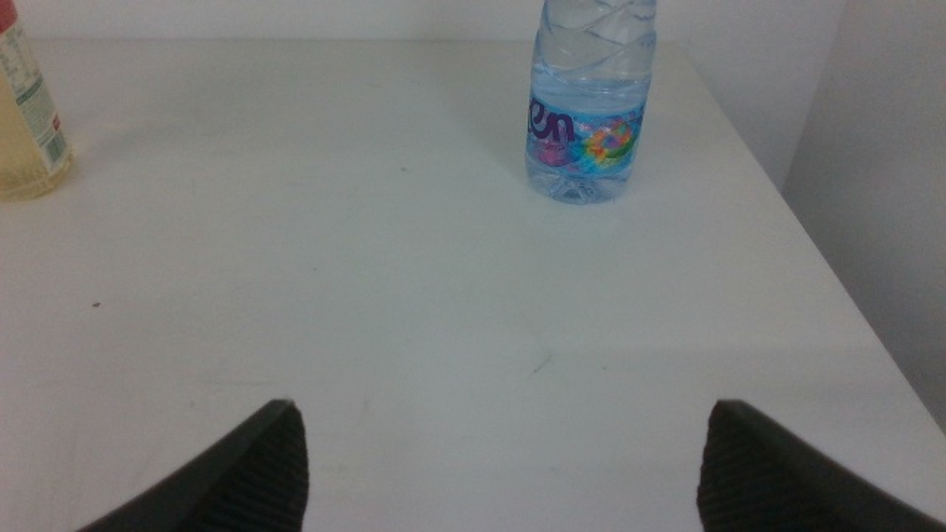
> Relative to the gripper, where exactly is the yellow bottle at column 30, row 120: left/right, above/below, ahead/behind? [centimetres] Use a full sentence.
From the current fingertip position, the yellow bottle at column 30, row 120 is reached by moving 25.5 cm to the left, 1.7 cm up and 27.8 cm forward.
